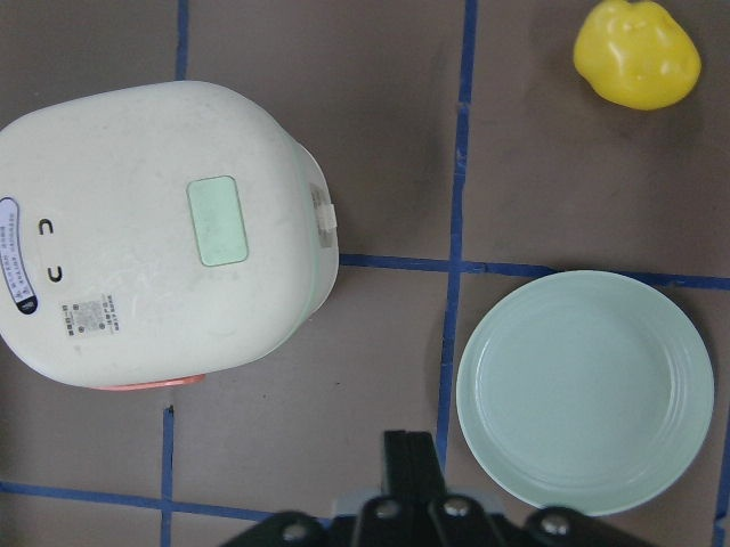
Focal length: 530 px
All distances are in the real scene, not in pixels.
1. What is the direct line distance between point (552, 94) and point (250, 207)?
About 28.6 cm
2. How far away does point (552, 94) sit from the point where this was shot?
About 43.2 cm
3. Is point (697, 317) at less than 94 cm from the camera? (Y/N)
Y
